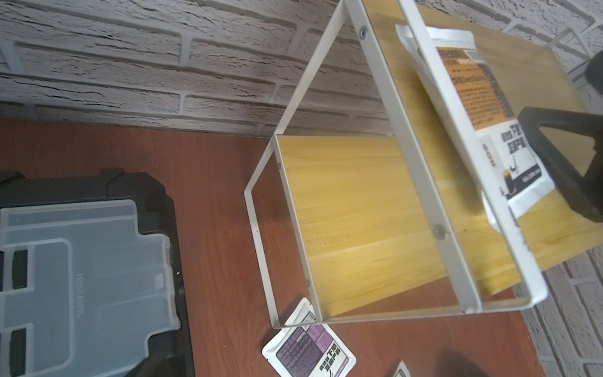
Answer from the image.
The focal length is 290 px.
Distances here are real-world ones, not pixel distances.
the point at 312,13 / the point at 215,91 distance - 17.1 cm
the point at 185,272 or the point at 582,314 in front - the point at 185,272
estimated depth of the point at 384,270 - 32.9 cm
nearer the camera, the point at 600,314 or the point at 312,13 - the point at 312,13
